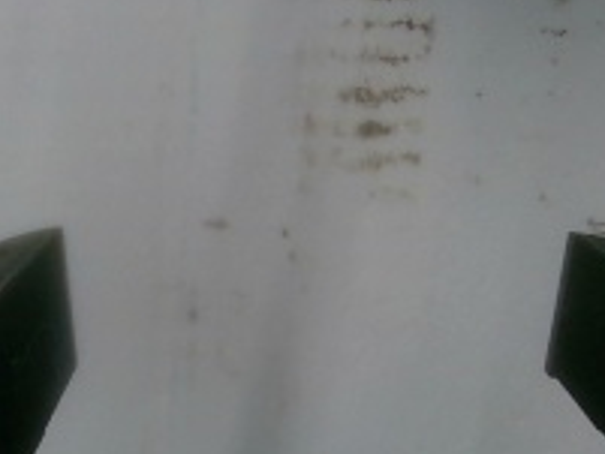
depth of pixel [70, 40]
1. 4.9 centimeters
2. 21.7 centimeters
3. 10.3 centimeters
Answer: 2
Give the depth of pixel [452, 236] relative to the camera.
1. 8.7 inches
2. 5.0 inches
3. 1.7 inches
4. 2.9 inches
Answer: 1
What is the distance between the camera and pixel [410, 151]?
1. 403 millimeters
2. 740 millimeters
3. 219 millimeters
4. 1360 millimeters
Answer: 3
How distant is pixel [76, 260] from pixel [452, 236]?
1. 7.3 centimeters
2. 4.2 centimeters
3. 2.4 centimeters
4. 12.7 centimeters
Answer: 4
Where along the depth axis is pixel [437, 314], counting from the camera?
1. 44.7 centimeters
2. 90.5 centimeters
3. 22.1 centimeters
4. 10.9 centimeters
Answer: 3
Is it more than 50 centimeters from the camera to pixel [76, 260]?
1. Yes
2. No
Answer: 2
